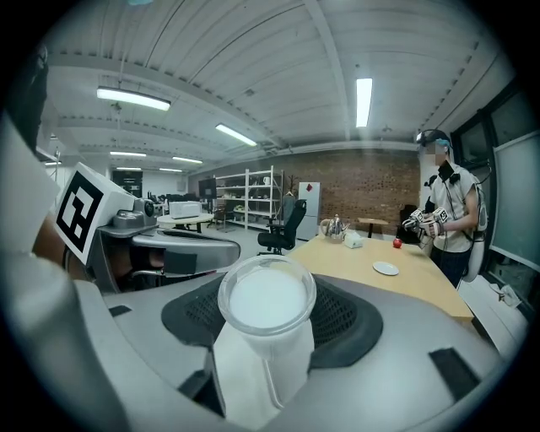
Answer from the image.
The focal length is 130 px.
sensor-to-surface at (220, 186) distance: 4.91 m
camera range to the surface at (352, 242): 0.87 m
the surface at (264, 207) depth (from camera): 4.36 m
